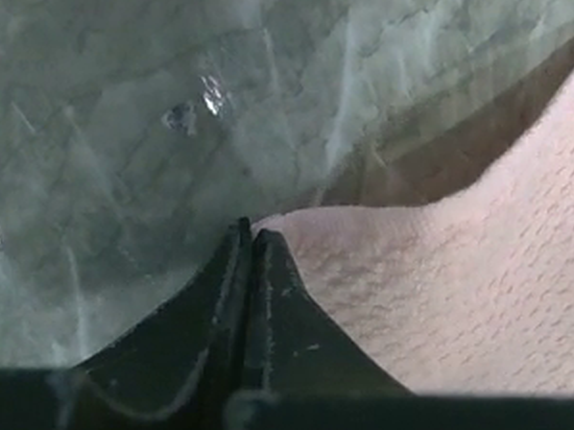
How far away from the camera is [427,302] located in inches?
6.82

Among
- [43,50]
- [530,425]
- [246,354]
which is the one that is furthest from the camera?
[43,50]

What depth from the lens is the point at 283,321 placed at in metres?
0.097

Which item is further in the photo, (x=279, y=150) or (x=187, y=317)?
(x=279, y=150)

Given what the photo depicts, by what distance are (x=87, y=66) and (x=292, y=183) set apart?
0.046 m

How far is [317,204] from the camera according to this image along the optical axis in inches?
6.11

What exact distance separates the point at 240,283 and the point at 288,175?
1.57 inches

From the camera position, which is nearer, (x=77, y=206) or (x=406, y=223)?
(x=77, y=206)

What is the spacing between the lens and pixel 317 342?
0.091 meters

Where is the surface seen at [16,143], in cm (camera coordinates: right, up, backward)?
(-4.8, 1.3, -13.2)

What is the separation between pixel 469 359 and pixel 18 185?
0.370ft

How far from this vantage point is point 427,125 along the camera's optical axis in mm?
154

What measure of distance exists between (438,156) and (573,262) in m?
0.049

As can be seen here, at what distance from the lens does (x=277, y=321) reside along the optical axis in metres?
0.097

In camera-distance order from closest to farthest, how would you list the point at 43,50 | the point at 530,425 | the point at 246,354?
the point at 530,425
the point at 246,354
the point at 43,50

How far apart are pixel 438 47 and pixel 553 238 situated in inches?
2.29

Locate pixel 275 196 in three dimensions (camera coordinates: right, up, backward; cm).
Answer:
(-0.2, 0.4, -15.2)

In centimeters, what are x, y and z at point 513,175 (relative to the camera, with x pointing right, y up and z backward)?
(4.9, 0.9, -16.4)

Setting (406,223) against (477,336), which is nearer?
(406,223)

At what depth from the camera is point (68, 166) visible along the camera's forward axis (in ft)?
0.448

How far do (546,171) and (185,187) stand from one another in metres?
0.080

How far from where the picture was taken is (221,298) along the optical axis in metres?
0.106

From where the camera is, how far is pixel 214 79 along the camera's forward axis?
13.6cm
